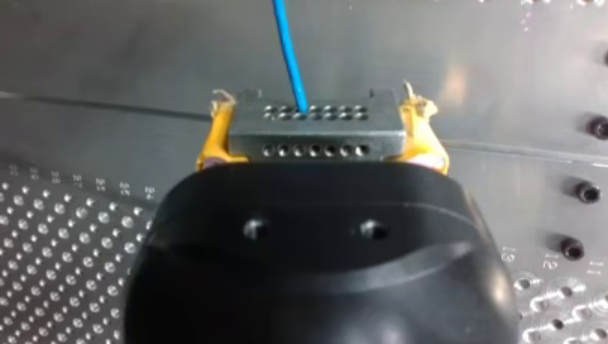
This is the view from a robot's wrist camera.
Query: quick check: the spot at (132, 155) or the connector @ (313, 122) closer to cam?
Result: the connector @ (313, 122)
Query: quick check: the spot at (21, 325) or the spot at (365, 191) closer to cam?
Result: the spot at (365, 191)
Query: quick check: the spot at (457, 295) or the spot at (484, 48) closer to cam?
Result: the spot at (457, 295)
